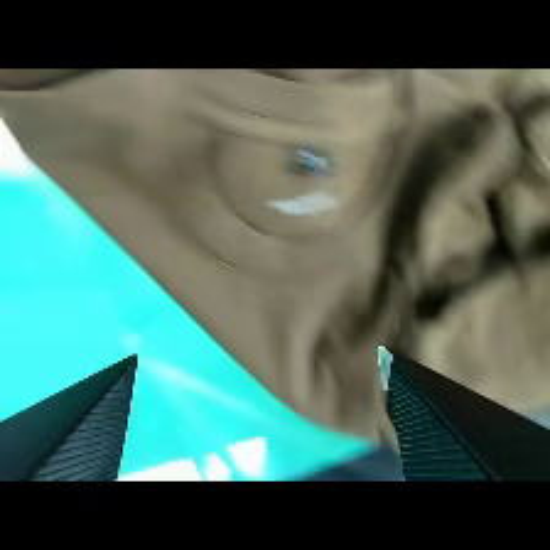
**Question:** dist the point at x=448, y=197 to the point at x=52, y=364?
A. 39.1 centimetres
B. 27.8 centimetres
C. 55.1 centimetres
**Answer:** B

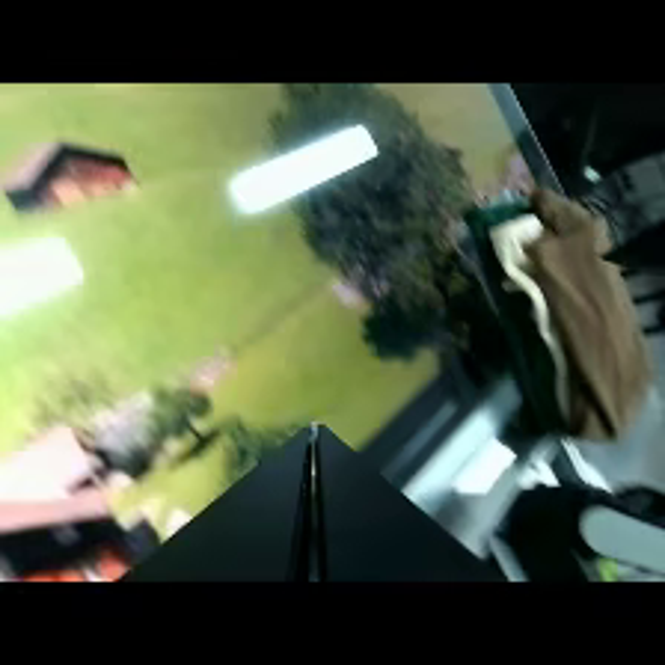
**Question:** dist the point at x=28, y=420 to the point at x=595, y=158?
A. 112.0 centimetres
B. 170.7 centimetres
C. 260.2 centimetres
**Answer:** B

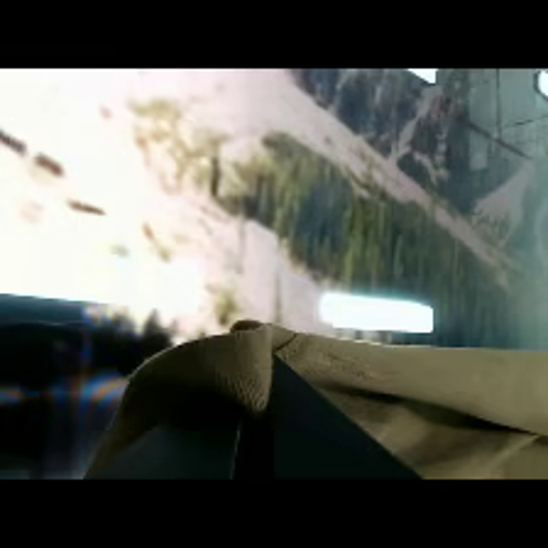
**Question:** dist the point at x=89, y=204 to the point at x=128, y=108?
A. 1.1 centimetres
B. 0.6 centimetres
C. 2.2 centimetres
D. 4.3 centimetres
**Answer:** D

